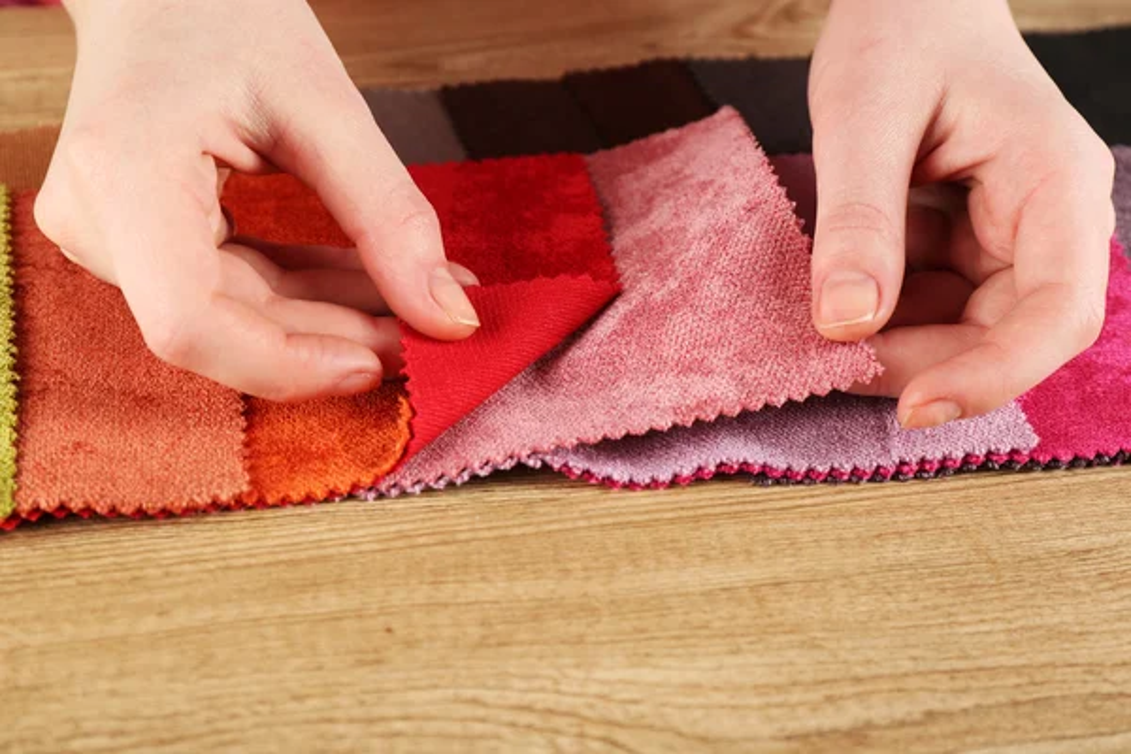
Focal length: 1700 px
Say the depth of the purple fabric swatch at pixel (796, 443).
A. 35.1 cm B. 60.5 cm
=> A
depth of the brown fabric swatch at pixel (519, 119)
A. 11.2 cm B. 23.0 cm C. 47.1 cm
=> C
Compute the depth of the magenta fabric swatch at pixel (670, 311) in camera coordinates.
A. 35.6 cm B. 73.4 cm
=> A
How far does the camera sit from the point at (521, 590)?
A. 32.0 cm B. 22.3 cm C. 66.3 cm D. 46.1 cm
=> A
What distance separates the point at (38, 511) from the camera?
A. 32.5 cm B. 50.6 cm
=> A
what is distance of the point at (869, 551) to the camera
A. 60.2 cm B. 33.3 cm
=> B
